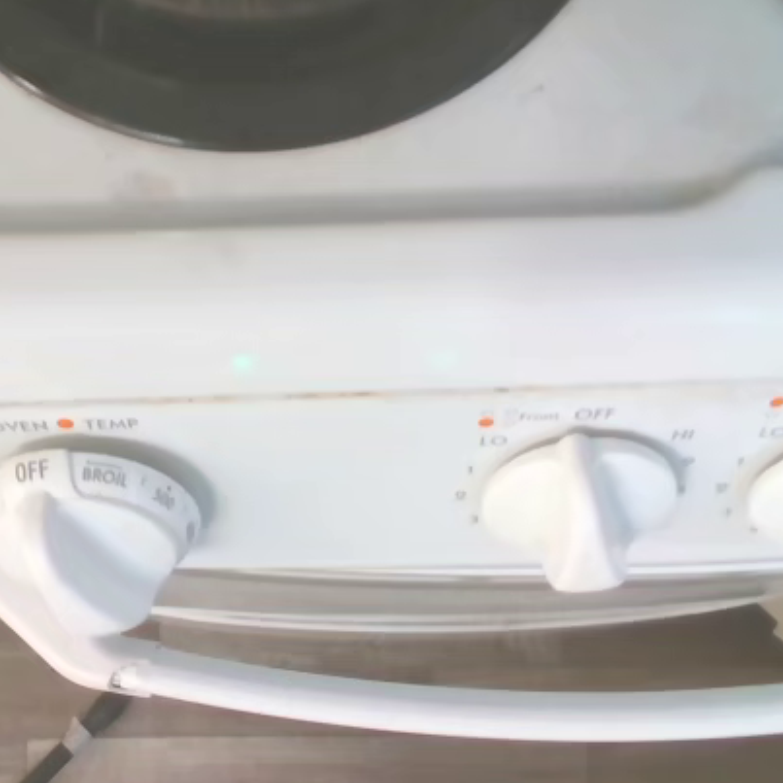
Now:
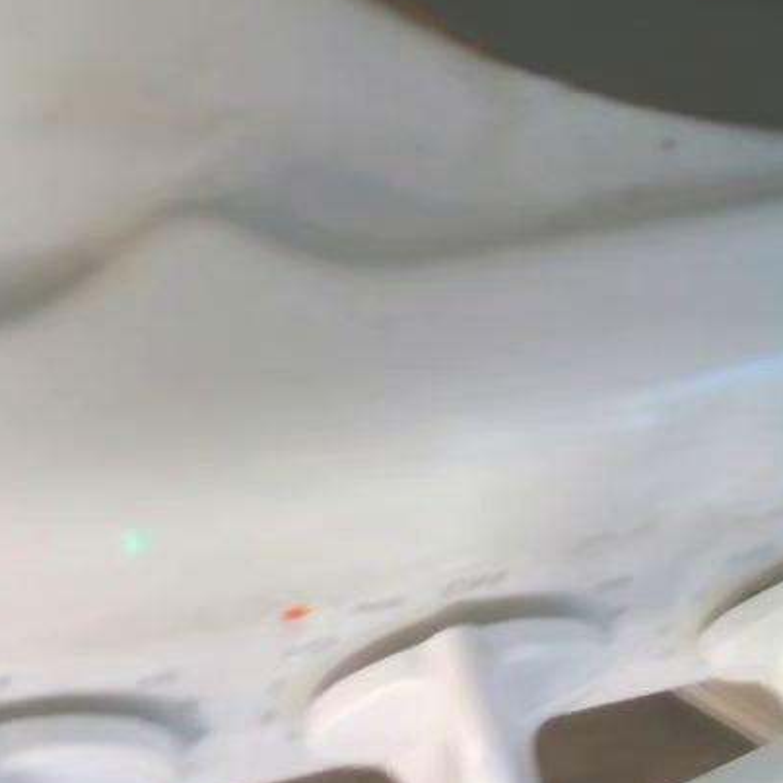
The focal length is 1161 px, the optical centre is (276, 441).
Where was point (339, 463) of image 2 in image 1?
out of view
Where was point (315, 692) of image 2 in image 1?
[762, 470]
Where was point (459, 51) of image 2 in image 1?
out of view
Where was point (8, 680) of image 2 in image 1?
[611, 412]
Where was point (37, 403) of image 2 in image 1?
[690, 248]
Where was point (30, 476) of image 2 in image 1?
[679, 285]
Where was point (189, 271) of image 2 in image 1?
[774, 192]
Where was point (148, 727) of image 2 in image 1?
[664, 468]
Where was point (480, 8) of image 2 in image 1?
out of view
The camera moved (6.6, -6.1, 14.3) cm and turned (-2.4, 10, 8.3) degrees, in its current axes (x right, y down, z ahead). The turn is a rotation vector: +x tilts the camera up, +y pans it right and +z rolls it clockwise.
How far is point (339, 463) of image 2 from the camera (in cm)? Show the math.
In image 1: out of view, so can't triangulate
Estimated depth ≈ 14.1 cm
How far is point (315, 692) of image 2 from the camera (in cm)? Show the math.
In image 1: (762, 470)
Lens distortion: small
With the camera's turn undone = (762, 470) rotated by (2.4, -10, -8.3) degrees = (535, 369)
Disparity in y = 369 - 692 = -323 px
Pixels from centre = 369 - 441 = -72 px
Depth = (focal length × move down - pixels from centre × move ahead) / disparity = (1161 × (-6.1) - (-72) × 14.3) / (-323) = (-7082.1 - (-1029.6)) / (-323) = -6052.5 / (-323) = 18.7 cm
